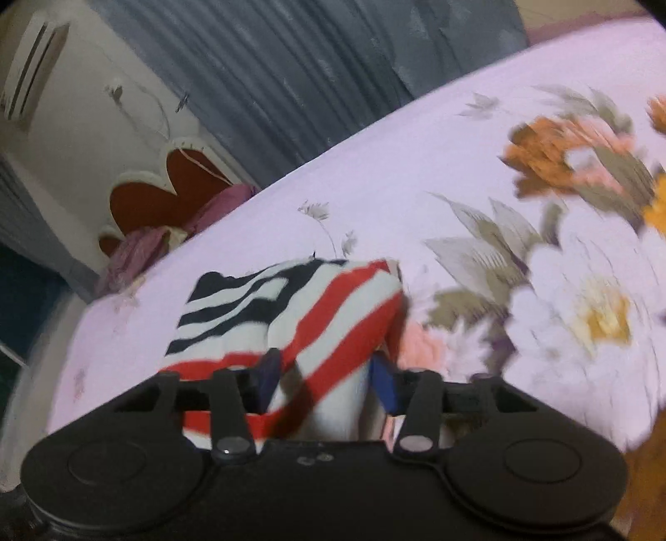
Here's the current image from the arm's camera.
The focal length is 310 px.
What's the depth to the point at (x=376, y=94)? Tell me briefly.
It's about 1188 mm away.
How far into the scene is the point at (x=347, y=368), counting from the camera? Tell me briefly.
Around 143 mm.
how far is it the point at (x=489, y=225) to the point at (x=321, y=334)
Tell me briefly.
Somewhere around 138 mm.
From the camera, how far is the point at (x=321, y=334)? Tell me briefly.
It's about 171 mm away.
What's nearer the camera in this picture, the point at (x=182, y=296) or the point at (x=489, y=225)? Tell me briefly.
I'd say the point at (x=489, y=225).
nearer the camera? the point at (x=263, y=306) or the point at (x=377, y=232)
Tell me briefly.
The point at (x=263, y=306), it seems.
